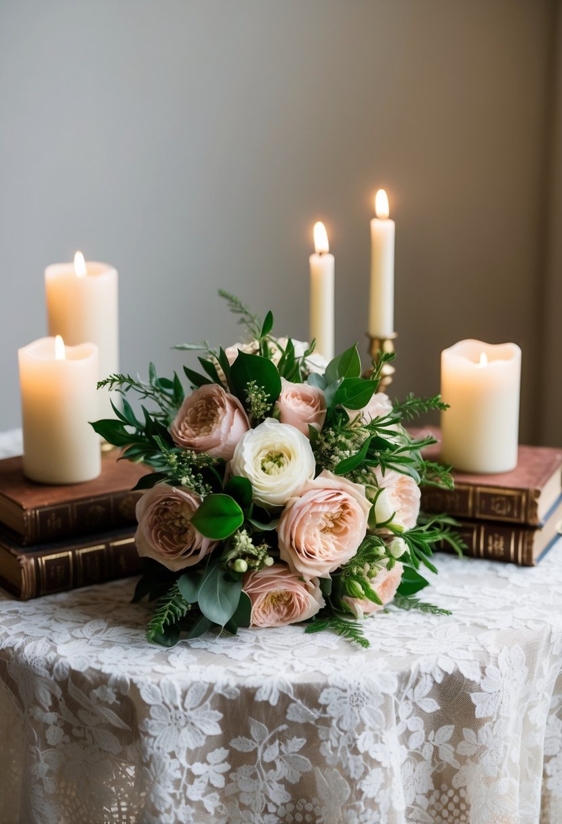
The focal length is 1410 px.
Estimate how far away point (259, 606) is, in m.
1.260
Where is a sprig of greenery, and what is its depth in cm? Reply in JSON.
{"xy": [339, 629], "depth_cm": 125.8}
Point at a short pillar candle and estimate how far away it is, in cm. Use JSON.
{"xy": [58, 412], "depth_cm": 141.5}
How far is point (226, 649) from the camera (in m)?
1.232
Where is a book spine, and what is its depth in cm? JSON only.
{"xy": [78, 568], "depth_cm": 136.4}
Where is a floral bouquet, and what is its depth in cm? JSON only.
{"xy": [276, 489], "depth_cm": 123.5}
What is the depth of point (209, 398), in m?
1.288
